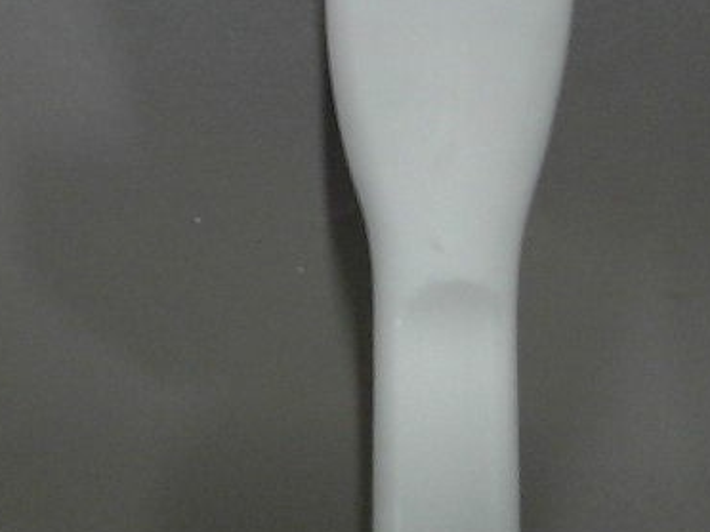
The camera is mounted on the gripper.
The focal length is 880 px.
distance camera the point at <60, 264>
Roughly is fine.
About 20 cm.
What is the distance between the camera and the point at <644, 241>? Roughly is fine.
About 20 cm.
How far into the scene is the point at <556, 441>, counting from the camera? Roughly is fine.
About 22 cm.
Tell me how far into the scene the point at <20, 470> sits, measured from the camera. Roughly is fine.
About 22 cm.
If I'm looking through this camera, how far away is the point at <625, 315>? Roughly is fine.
About 21 cm.
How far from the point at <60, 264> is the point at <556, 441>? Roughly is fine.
About 12 cm.
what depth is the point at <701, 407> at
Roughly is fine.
About 21 cm.
